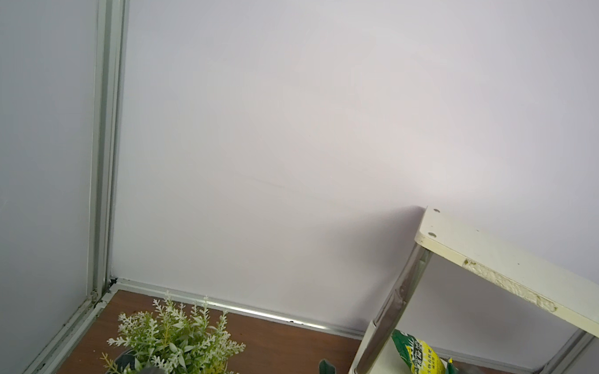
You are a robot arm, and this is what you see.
Question: What's the camera depth reading for pixel (540, 357)?
Options: 43.5 cm | 74.7 cm | 128.5 cm
Answer: 74.7 cm

Question: Taking 110 cm as the threshold, is pixel (495, 140) beyond it from the camera?
Options: No | Yes
Answer: No

Question: What's the length of the vector from pixel (275, 233) to pixel (116, 177)?
Options: 10.7 cm | 31.8 cm | 18.4 cm | 6.2 cm
Answer: 31.8 cm

Question: Pixel (536, 167) and pixel (15, 108): which of them is farther from the lens?
Options: pixel (15, 108) | pixel (536, 167)
Answer: pixel (536, 167)

Question: Let me know the depth of pixel (116, 177).
Options: 57.1 cm | 112.7 cm | 438.4 cm | 222.2 cm
Answer: 57.1 cm

Question: Could you estimate how far pixel (275, 233) is from the camera?
Options: 23.4 cm | 61.8 cm | 38.0 cm | 14.4 cm
Answer: 61.8 cm

Question: Roughly how far is pixel (536, 167) from pixel (15, 108) in the actual scene?
Options: 38.6 cm | 83.2 cm
Answer: 83.2 cm

Question: How far off is pixel (253, 204) from whoever took this picture?
Options: 93.6 cm | 59.6 cm
Answer: 59.6 cm

